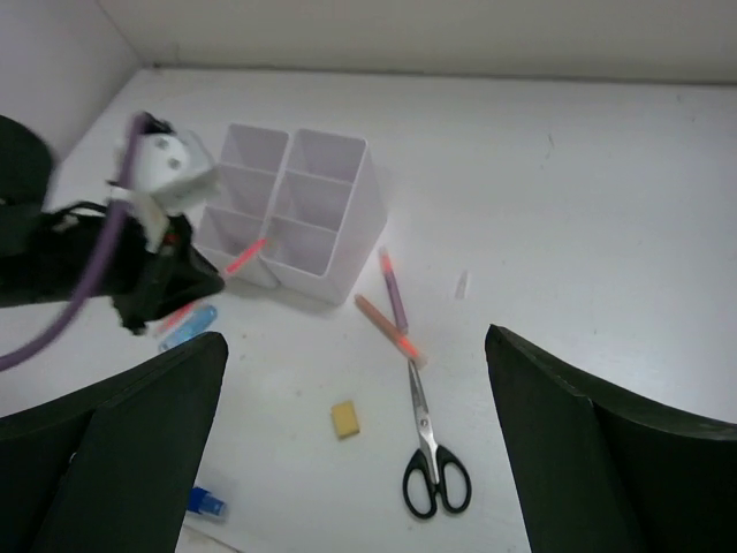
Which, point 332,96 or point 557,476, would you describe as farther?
point 332,96

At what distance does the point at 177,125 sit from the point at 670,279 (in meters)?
0.79

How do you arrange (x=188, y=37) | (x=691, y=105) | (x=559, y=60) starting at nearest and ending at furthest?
(x=691, y=105) → (x=559, y=60) → (x=188, y=37)

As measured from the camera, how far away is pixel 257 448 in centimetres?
48.5

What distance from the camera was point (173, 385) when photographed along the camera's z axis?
11.0cm

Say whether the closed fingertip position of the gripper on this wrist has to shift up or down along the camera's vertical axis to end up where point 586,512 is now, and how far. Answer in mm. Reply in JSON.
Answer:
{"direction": "down", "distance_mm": 22}

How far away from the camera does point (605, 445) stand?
0.07 meters

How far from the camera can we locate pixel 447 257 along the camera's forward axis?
55.2 centimetres

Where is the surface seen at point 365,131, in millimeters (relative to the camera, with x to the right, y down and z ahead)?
(-8, -225, 692)

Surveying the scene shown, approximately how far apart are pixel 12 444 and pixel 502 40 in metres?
0.74

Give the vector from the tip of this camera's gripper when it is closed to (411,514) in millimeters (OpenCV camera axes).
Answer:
(43, 199, 272)

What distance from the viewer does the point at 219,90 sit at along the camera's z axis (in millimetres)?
833

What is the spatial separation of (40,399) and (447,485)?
20.49 inches

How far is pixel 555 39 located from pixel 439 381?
0.50m

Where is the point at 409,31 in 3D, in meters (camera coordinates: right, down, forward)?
(0.059, -0.380, 0.692)

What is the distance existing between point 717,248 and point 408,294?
0.34 metres

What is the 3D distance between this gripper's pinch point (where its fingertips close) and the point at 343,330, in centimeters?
38.7

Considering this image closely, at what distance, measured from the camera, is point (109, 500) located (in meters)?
0.08

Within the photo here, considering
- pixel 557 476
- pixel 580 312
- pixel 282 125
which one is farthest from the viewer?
pixel 282 125

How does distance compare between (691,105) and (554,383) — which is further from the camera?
(691,105)

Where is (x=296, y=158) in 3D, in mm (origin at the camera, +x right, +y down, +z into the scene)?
(-87, -143, 537)

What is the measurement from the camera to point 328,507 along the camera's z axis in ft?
1.44

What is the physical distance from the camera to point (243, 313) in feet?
1.89

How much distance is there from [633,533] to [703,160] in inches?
24.51

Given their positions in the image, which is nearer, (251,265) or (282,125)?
(251,265)

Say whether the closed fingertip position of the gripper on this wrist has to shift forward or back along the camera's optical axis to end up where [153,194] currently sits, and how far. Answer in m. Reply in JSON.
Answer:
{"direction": "forward", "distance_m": 0.118}

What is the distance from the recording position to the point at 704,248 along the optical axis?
487mm
